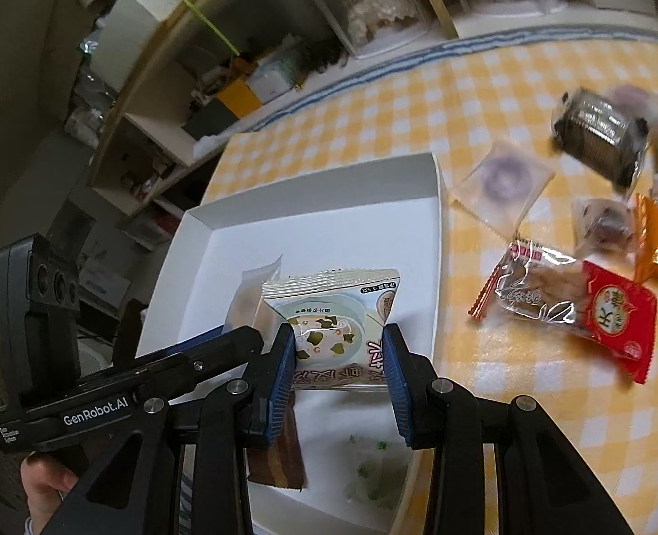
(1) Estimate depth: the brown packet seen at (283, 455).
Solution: 0.179 m
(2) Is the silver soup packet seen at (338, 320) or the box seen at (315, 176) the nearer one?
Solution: The silver soup packet
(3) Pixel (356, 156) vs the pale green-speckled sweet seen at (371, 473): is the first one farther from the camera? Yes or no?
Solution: Yes
